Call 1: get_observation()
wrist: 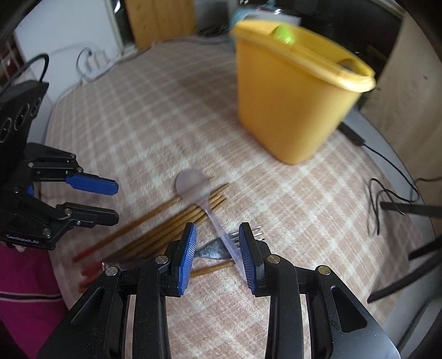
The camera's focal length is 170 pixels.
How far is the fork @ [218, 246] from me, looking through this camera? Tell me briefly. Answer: It's about 6.4 in away.
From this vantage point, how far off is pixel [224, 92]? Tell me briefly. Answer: Roughly 10.5 in.
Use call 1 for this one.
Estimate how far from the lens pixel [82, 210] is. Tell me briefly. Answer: It's 4.2 in away.
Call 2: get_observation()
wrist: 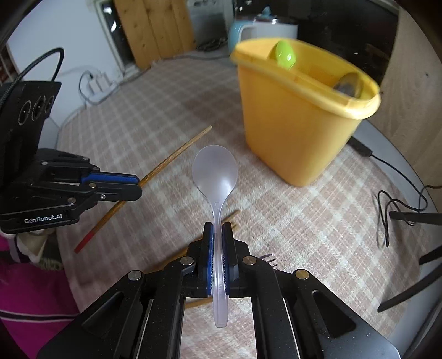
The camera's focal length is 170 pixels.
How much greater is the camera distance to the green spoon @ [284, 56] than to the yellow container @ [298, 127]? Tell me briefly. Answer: My estimate is 1.0 in.
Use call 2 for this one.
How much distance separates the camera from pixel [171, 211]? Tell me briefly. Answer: 7.7 in.
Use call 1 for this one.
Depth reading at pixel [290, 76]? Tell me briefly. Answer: Its depth is about 4.1 in.
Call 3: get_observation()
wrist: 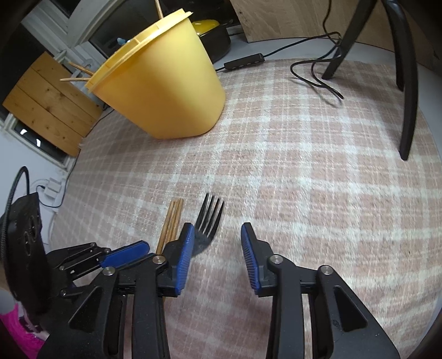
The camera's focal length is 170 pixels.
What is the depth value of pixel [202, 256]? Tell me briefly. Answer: Around 5.7 in.
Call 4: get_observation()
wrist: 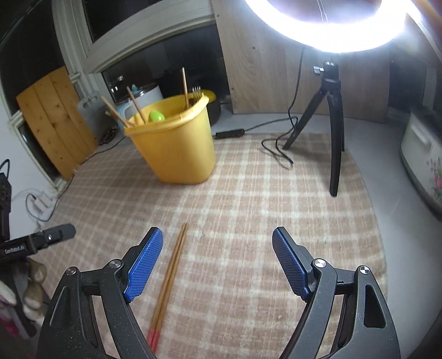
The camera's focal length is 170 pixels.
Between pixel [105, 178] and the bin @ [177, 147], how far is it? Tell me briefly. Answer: About 12.3 in apart.
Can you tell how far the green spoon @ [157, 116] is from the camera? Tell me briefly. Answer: 12.2 in from the camera.
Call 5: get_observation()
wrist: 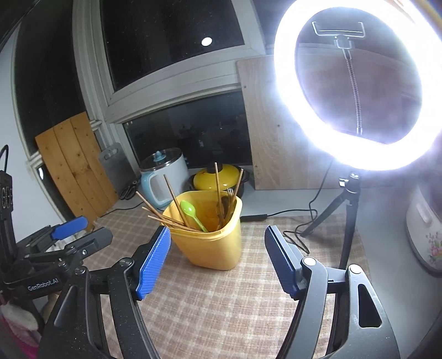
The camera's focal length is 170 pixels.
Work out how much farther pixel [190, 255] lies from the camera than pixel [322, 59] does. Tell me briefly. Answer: It's 5.7 in farther away.
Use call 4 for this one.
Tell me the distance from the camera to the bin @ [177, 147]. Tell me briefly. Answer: I'd estimate 9.8 in.
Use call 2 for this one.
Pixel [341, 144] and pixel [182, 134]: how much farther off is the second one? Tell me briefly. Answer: Around 5.5 in deeper.
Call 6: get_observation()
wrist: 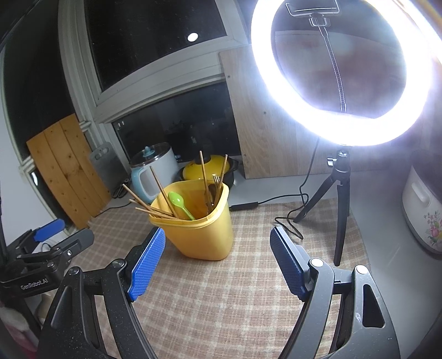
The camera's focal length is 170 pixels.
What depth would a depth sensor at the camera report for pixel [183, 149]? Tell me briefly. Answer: About 27.4 in from the camera.
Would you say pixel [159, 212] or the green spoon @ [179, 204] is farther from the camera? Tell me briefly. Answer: Probably the green spoon @ [179, 204].
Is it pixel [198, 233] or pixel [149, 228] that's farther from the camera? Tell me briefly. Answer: pixel [149, 228]
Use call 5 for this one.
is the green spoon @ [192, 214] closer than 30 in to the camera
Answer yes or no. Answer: yes
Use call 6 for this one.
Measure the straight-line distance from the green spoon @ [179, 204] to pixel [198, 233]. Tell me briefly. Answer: They're about 4.1 in apart.
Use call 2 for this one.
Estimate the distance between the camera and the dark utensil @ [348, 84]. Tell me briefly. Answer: It's roughly 4.6 in from the lens.
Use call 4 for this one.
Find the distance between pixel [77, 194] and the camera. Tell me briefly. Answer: Around 15.7 in.
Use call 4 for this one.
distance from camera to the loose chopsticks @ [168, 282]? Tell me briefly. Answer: It's about 7.8 in away.
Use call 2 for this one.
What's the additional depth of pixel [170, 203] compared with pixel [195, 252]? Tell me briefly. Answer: The gap is 4.4 in.
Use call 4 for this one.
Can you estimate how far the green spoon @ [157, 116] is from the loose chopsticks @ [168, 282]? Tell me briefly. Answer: That's roughly 11.7 in.
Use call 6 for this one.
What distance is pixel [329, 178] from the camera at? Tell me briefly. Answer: Pixel [329, 178] sits about 9.6 in away.
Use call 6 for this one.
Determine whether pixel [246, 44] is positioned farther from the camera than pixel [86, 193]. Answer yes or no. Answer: no
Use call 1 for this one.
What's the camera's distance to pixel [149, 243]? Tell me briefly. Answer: Pixel [149, 243] sits about 6.5 in away.
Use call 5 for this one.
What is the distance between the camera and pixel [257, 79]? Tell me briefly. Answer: It's roughly 15.4 in from the lens.
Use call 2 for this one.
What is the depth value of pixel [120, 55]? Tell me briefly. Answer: It's 15.9 in away.
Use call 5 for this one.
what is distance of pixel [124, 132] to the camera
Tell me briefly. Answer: The depth is 28.2 in.
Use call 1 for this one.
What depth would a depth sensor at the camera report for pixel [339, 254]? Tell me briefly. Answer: About 6.0 in.
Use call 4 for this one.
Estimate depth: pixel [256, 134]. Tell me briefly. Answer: I'd estimate 15.4 in.
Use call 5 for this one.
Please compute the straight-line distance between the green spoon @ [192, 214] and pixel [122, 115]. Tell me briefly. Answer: Approximately 22.0 in.
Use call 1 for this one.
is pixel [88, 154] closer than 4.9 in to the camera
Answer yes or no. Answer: no
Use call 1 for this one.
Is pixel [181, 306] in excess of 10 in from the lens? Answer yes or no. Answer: no
